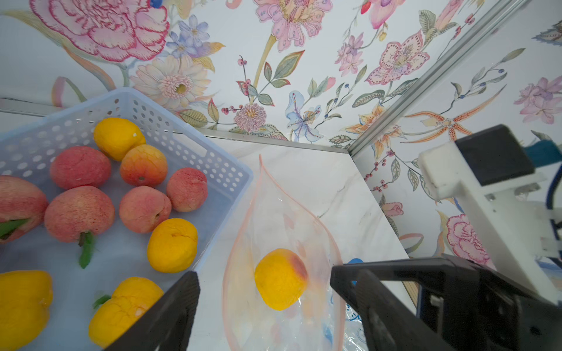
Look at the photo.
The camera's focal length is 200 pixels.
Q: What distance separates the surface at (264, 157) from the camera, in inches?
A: About 20.1 in from the camera.
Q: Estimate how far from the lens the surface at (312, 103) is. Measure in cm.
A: Maybe 57.8 cm.
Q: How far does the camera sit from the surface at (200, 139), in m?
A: It's 0.334 m away.
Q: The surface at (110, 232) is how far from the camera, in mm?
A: Estimated at 269 mm.
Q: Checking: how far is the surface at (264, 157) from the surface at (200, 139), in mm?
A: That's roughly 201 mm.
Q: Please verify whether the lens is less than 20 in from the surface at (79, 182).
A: Yes
